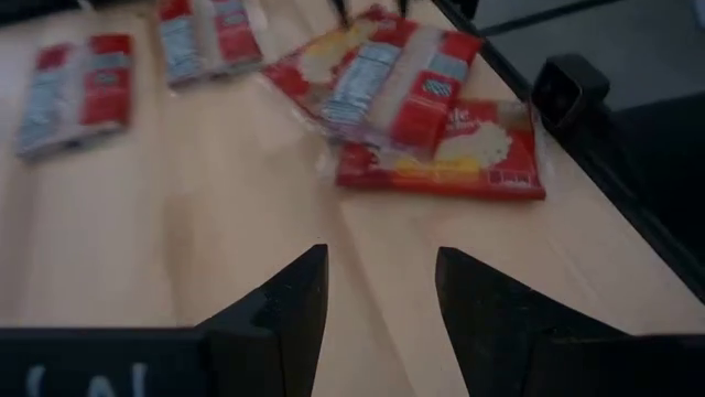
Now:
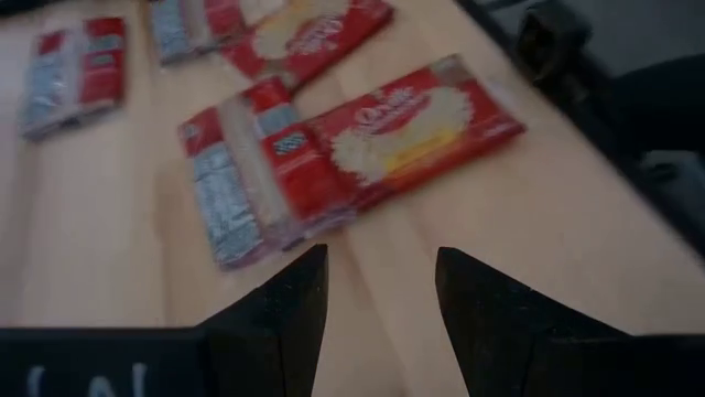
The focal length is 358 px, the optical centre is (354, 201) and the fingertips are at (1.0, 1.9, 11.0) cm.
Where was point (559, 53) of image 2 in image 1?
[578, 104]
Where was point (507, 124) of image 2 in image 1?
[531, 184]
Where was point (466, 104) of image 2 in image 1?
[503, 148]
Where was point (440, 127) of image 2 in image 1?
[467, 155]
